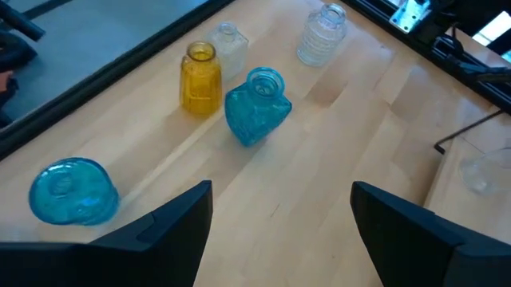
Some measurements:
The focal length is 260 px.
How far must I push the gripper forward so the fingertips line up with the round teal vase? 0.122 meters from the fingertips.
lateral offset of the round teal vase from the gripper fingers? 0.191 meters left, more or less.
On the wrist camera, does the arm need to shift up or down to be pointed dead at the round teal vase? It has to go down to point at the round teal vase.
